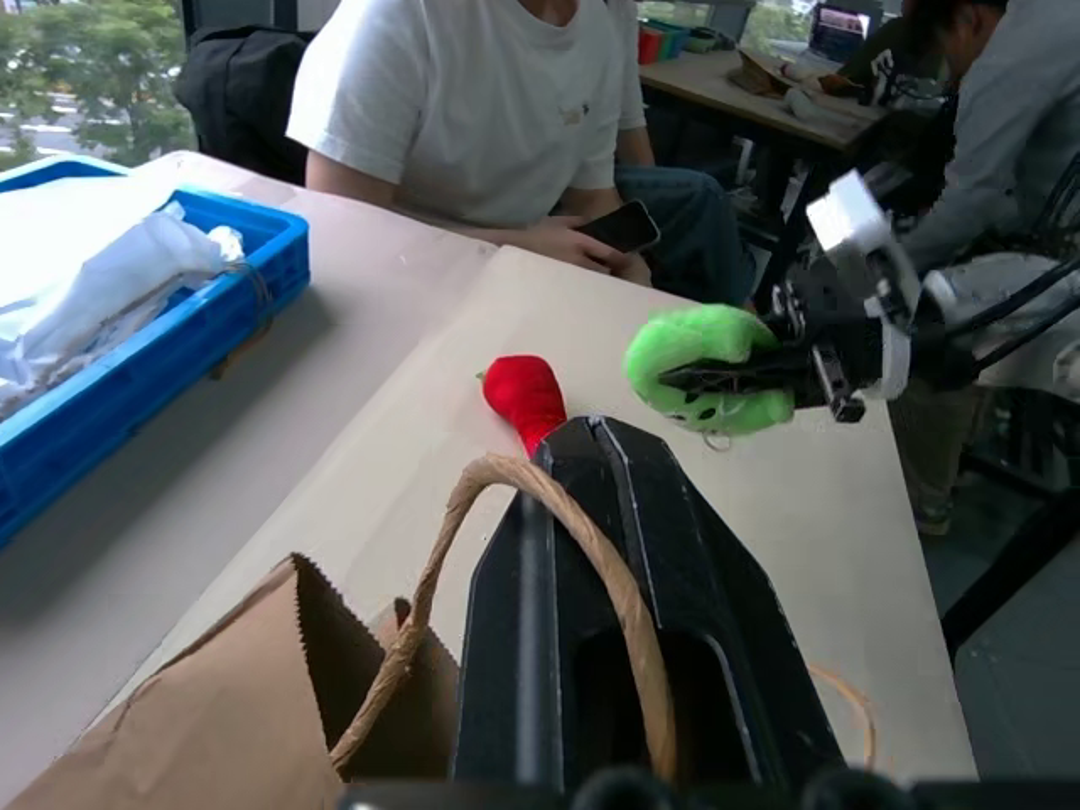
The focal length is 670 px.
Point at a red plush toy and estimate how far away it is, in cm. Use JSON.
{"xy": [523, 392], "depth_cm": 45.8}
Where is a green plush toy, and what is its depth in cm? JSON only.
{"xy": [702, 333], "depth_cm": 30.9}
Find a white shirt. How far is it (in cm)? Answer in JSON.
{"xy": [478, 105], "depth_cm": 79.7}
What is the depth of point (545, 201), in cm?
94.2
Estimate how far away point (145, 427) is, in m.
0.409
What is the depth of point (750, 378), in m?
0.320
